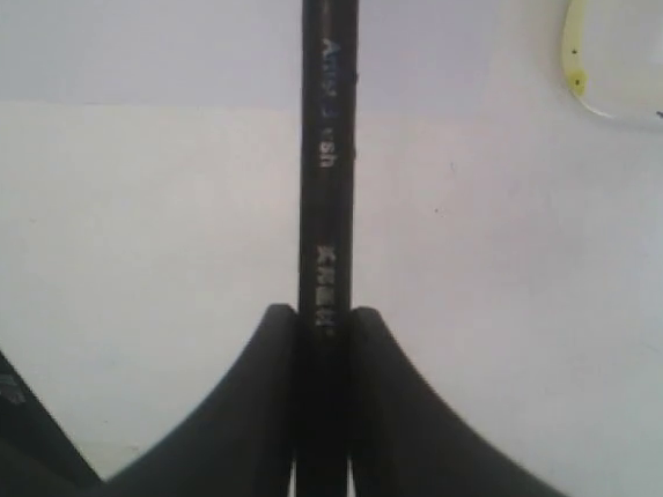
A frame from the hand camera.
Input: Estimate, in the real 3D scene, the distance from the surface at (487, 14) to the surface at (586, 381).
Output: 18.1 cm.
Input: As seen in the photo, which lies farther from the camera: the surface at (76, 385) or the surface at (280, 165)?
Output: The surface at (76, 385).
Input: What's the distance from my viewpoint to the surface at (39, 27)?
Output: 19.4 cm.
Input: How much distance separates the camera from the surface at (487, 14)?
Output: 20.0 cm.
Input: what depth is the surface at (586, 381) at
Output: 28.2 cm.
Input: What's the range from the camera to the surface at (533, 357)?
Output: 27.3 cm.
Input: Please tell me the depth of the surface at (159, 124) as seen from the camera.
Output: 21.2 cm.
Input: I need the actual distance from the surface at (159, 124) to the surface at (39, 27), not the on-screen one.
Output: 5.0 cm.
